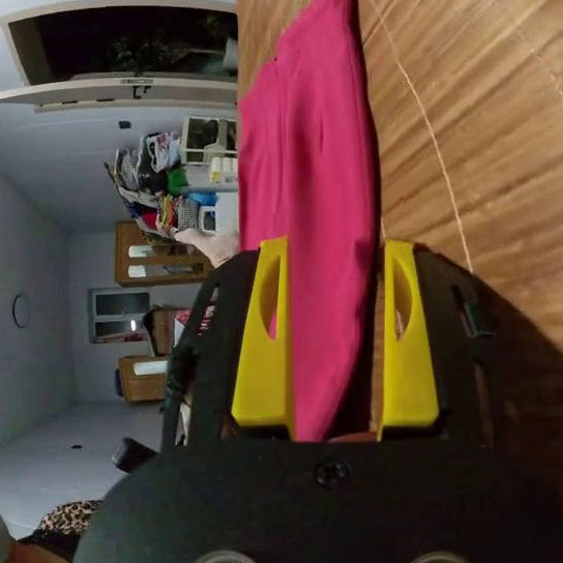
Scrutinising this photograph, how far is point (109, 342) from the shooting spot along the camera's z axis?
5.69m

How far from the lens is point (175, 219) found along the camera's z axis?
321.8cm

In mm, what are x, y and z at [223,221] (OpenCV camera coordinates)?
(-677, -667, 3243)

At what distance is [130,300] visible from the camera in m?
5.98

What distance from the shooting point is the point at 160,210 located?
3279mm

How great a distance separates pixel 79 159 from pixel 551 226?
15.648 ft

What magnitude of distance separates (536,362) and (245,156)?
65.9 cm

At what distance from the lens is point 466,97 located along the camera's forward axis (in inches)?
5.34

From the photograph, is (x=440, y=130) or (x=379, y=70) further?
(x=379, y=70)

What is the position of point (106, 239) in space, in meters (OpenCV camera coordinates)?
(-4.090, -0.868, 6.062)

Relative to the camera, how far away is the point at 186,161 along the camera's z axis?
118.42 inches

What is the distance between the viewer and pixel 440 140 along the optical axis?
0.539 ft

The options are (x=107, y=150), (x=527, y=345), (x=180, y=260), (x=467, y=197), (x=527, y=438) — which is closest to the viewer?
(x=527, y=438)

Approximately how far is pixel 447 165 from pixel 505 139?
0.05 metres

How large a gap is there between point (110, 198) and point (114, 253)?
6.083 ft

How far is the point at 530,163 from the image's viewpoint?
0.11m

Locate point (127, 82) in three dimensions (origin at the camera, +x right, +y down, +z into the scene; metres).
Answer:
(-1.186, -1.381, 1.650)

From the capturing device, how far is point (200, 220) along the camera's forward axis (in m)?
3.19

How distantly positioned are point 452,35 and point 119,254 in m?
6.56

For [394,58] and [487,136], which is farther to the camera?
[394,58]

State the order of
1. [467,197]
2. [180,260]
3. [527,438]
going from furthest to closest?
1. [180,260]
2. [467,197]
3. [527,438]

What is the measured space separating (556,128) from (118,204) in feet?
19.19

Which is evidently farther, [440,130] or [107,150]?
[107,150]
